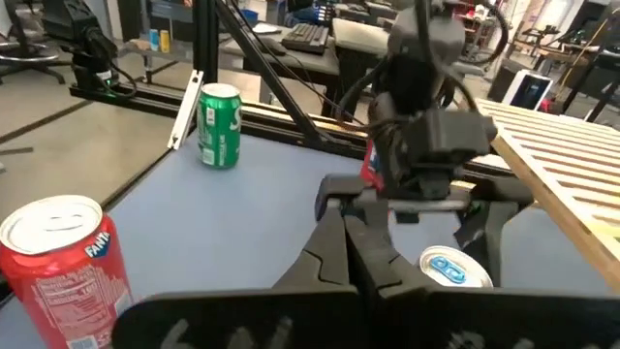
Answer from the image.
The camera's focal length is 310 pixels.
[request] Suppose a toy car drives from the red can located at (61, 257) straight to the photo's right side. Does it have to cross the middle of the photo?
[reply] yes
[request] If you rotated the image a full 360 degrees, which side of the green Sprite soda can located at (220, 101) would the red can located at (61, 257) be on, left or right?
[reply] left
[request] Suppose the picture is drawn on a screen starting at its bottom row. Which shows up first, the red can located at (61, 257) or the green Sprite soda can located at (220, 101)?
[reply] the red can
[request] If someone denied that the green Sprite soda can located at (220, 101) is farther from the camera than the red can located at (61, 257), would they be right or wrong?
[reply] wrong
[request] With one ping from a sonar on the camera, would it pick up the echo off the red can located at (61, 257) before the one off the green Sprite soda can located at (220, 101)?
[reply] yes
